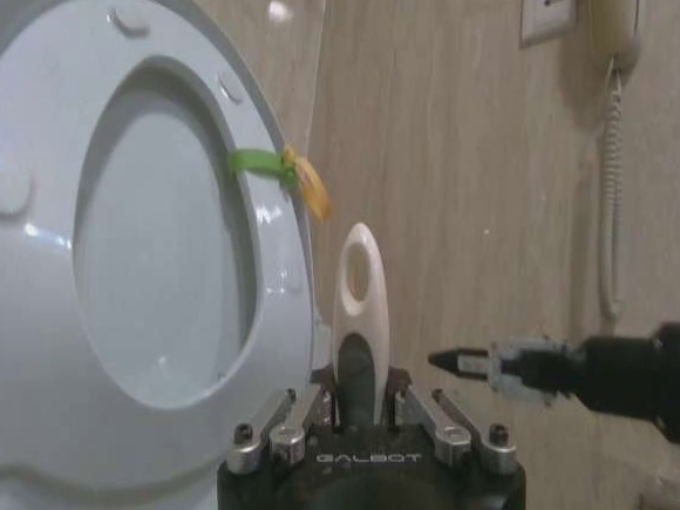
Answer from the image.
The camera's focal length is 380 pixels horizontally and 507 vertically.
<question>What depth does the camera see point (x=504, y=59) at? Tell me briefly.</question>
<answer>About 73.9 cm from the camera.</answer>
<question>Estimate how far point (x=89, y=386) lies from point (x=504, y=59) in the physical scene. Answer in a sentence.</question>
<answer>It comes to 77.0 cm.</answer>
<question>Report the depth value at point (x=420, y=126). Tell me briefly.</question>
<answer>Around 83.4 cm.</answer>
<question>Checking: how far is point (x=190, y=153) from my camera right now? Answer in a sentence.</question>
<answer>I'd estimate 49.4 cm.</answer>
